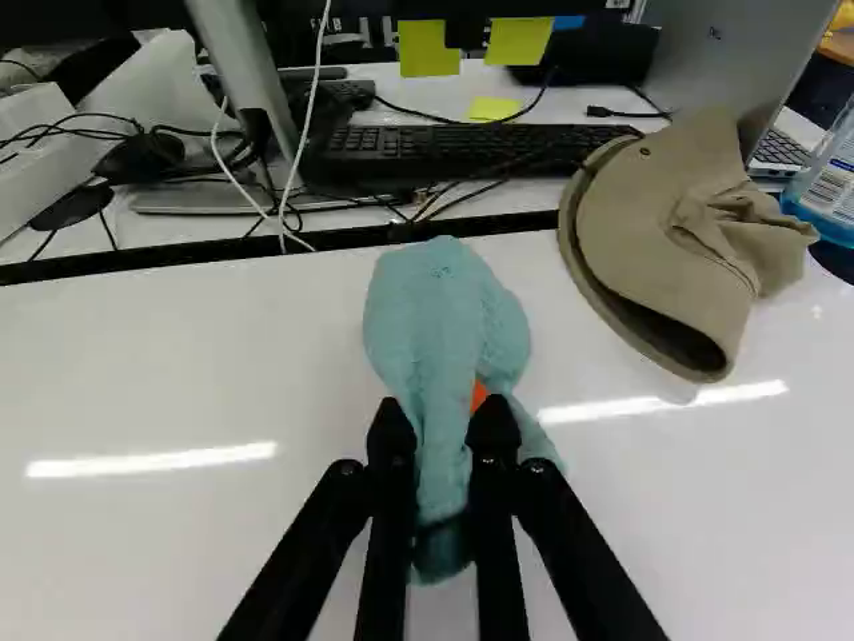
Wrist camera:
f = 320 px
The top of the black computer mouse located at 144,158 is 4 centimeters above the table.
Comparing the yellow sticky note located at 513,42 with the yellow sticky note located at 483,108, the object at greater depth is the yellow sticky note located at 483,108.
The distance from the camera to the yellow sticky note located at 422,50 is 36 centimeters.
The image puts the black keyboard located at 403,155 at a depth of 35 centimeters.
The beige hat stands 6 centimeters high.
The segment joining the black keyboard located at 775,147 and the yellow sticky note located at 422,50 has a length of 47 centimeters.
